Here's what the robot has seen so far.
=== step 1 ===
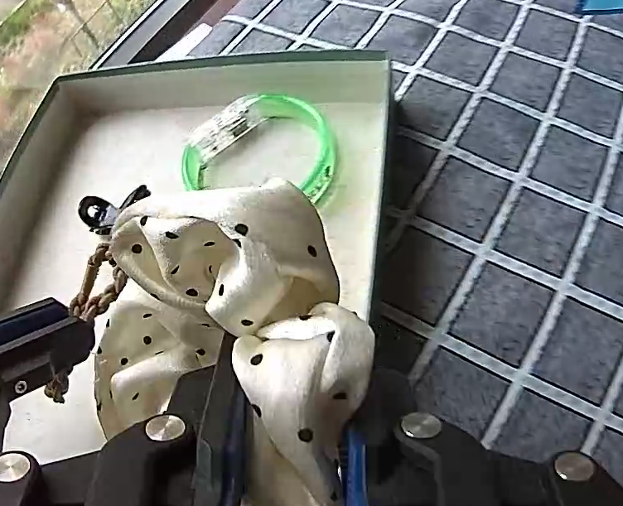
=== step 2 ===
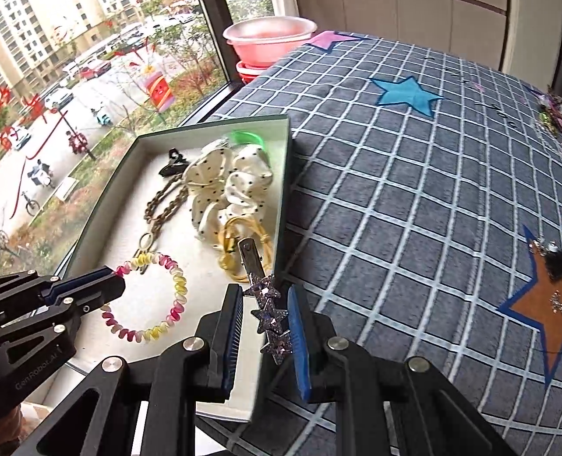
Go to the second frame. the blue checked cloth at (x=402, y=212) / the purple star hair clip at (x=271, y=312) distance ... 16.7 cm
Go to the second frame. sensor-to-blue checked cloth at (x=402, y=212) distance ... 22.9 cm
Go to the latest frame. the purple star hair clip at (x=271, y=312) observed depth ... 12.2 cm
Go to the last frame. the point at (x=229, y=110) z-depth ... 36.9 cm
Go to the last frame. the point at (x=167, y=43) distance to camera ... 83.5 cm
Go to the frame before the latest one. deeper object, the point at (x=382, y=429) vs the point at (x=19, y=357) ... The point at (x=19, y=357)
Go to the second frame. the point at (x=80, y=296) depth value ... 13.8 cm
